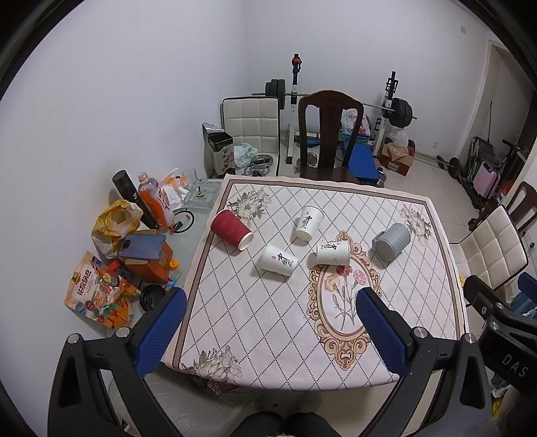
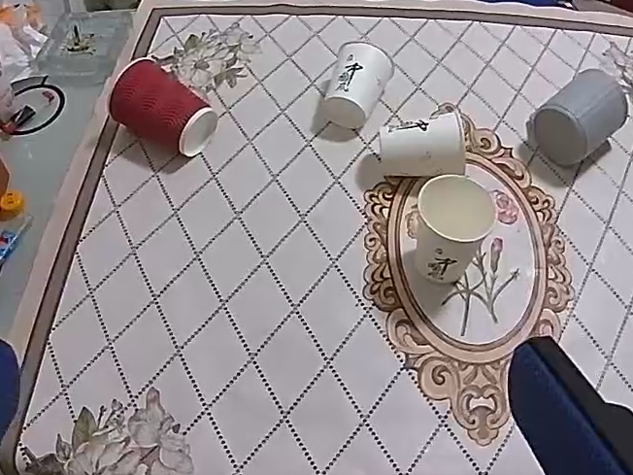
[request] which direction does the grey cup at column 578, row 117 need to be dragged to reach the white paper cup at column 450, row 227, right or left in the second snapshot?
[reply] Left.
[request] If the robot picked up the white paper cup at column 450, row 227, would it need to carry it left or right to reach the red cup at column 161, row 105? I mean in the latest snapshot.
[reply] Left.
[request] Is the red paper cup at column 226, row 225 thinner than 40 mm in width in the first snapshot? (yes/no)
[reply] No.
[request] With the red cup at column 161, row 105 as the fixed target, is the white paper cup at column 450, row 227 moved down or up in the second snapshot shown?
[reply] Up.
